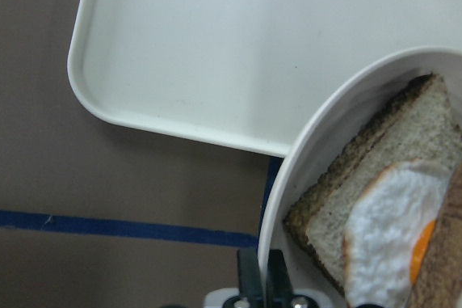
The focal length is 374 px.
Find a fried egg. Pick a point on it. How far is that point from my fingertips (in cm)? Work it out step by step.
Where the fingertips would meet: at (258, 274), depth ≈ 16.0 cm
Fried egg: at (395, 243), depth ≈ 15.1 cm
Forward = object depth - fingertip depth = 15.1 - 16.0 = -0.9 cm
Right of the fingertips ≈ 5.5 cm
Down from the fingertips ≈ -1.6 cm
Distance = √(forward² + right² + down²) = √((-0.9)² + 5.5² + (-1.6)²) = 5.8 cm
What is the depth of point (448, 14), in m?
0.30
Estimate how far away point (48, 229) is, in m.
0.23
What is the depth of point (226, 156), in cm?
25.4
